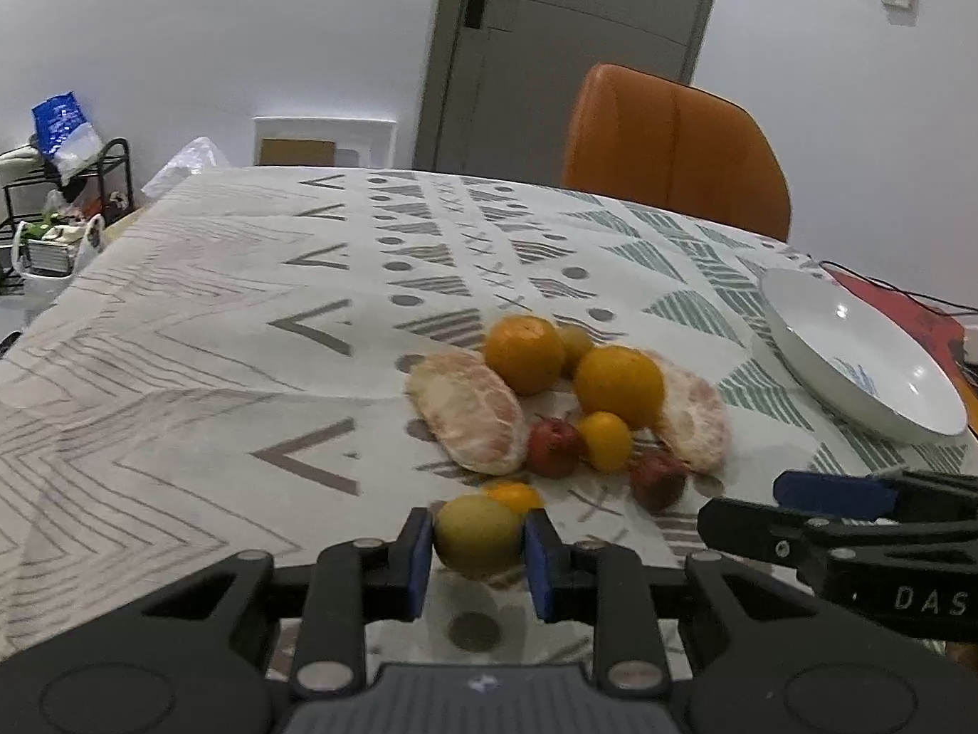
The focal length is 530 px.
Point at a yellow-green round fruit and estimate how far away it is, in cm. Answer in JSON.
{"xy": [477, 529], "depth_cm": 13.8}
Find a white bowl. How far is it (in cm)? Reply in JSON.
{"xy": [840, 346], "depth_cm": 37.8}
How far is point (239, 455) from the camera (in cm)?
19.5
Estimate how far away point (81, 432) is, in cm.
18.2
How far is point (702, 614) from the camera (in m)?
0.080
